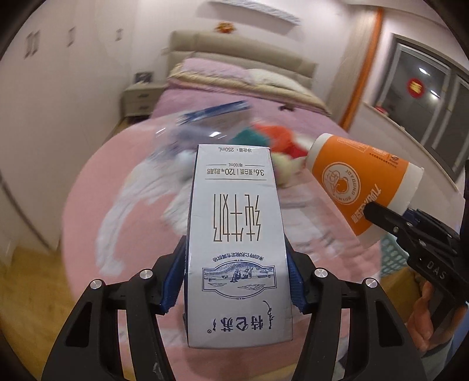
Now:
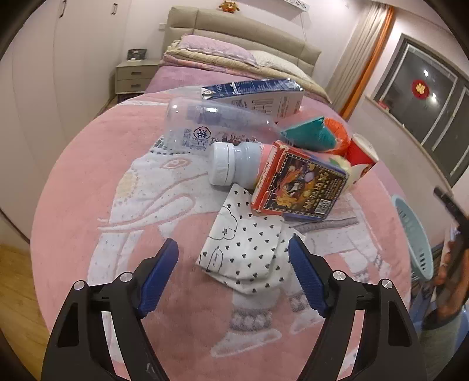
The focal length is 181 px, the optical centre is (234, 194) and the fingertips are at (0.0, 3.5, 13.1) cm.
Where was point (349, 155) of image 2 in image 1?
[293, 151]
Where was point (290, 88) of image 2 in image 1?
[242, 107]
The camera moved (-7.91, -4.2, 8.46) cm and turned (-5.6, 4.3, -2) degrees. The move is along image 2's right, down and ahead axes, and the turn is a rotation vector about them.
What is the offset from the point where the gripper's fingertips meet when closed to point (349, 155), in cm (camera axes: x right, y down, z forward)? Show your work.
Match in image 1: (293, 151)
Lens distortion: too large to triangulate
Depth ≈ 20.1 cm
Right of the camera ≈ 15.2 cm
Down from the camera ≈ -5.2 cm
Offset = (right, down, depth) − fingertips = (15.2, -5.2, 20.1) − (0.0, 3.5, 13.1) = (15.2, -8.7, 7.0) cm
Between the fingers? no
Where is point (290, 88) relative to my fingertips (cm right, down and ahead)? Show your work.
Match in image 1: (242, 107)
Lens distortion: too large to triangulate
Depth ≈ 20.1 cm
Right of the camera ≈ 7.4 cm
Down from the camera ≈ -14.0 cm
Offset = (right, down, depth) − fingertips = (7.4, -14.0, 20.1) − (0.0, 3.5, 13.1) = (7.4, -17.5, 7.0) cm
Between the fingers? no
